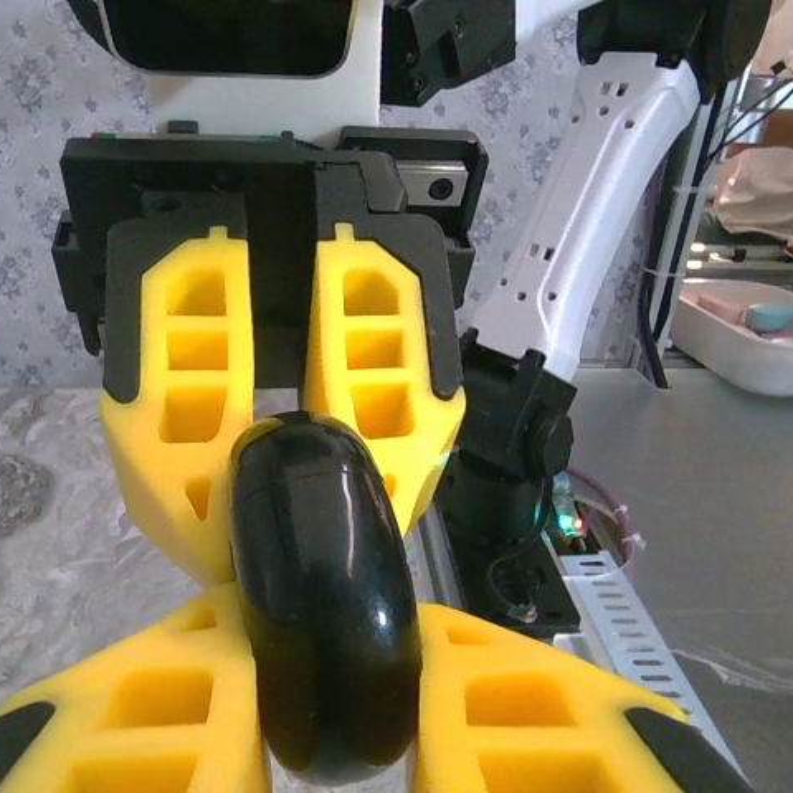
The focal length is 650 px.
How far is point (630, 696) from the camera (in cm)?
6.3
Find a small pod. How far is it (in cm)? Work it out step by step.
Location: (318, 549)
Edge pixels: (243, 611), (410, 582)
Apparent span = √((410 − 243)² + (611 − 582)²) = 169 px
Real span ≈ 1.9 cm
Distance = focal length × real span / apparent span = 650 × 1.9 / 169 = 7.3 cm
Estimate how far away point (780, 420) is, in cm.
65.4
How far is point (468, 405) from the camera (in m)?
0.407
